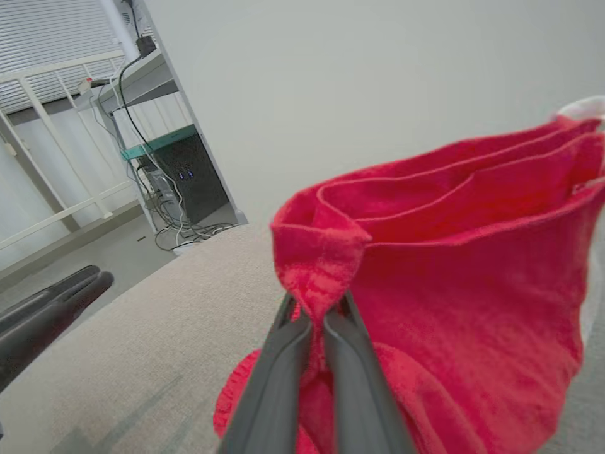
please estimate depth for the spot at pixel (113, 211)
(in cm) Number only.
249.9

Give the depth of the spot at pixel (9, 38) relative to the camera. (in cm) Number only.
198.6

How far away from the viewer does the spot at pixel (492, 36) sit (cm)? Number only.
49.3

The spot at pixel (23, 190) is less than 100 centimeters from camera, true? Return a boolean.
False

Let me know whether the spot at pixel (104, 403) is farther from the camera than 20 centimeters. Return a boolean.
True

